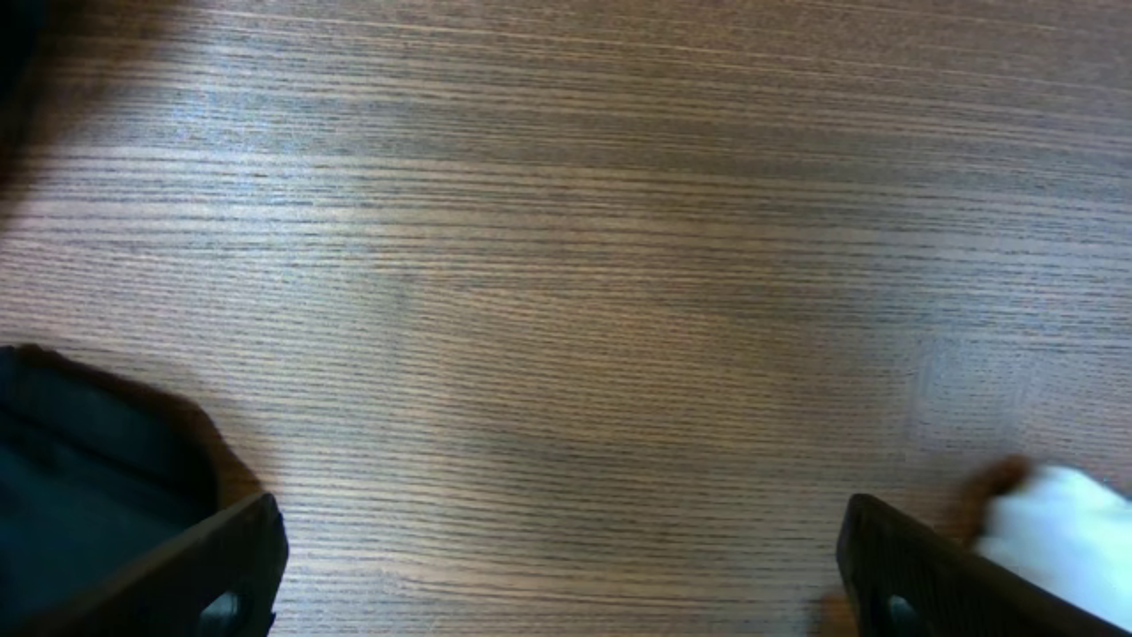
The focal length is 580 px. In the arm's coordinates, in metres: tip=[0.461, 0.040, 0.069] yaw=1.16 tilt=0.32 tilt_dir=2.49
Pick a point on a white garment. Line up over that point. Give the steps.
White garment: at (1058, 524)
Where the gripper would land: (546, 393)
Offset right in the image ~ 0.176 m
Offset up in the image ~ -0.049 m
Image right, in the arm's axes = (cos(yaw), sin(yaw)) = (cos(1.16), sin(1.16)) = (0.399, 0.917)
Image up, in the arm's axes = (-sin(yaw), cos(yaw)) = (-0.917, 0.399)
Move = offset right * image right + offset up * image up = 0.176 * (0.399, 0.917) + (-0.049) * (-0.917, 0.399) = (0.115, 0.142) m
New position = tip + move = (0.461, 0.040) + (0.115, 0.142) = (0.576, 0.182) m
Distance to move = sqrt(0.115**2 + 0.142**2) = 0.183 m
Lined up to begin with (within 0.02 m)? 0.183 >= 0.02, so no
